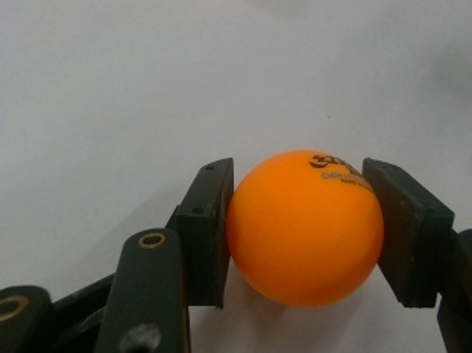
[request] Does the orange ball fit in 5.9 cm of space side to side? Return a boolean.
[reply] true
